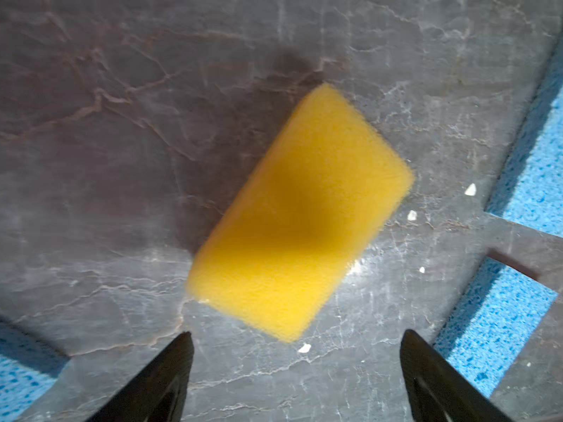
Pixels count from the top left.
Suppose a hand passes sideways just in front of the lens, blocking the thick yellow sponge near [330, 180] earlier than the blue sponge near [535, 179]. From which side, left or right, did it enter?
Answer: left
Looking from the camera, should the label 'the blue sponge near [535, 179] is on the left of the thick yellow sponge near [330, 180]' be rejected?
Answer: yes
